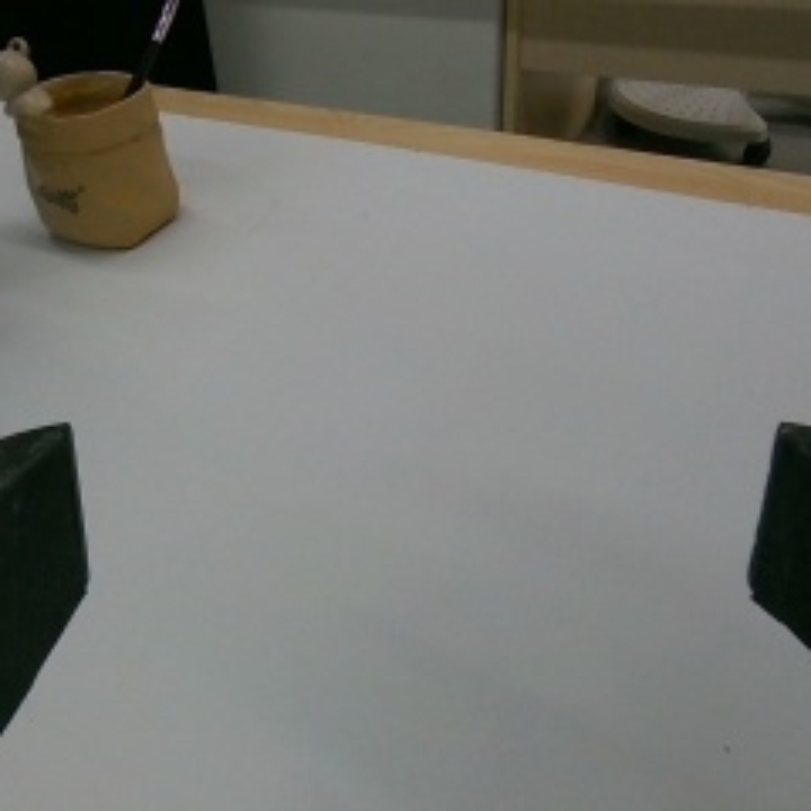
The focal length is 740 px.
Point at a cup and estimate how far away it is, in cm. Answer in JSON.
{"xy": [96, 150], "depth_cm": 37.8}
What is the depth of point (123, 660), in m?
0.221
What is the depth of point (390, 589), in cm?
23.2
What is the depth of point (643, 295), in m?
0.338
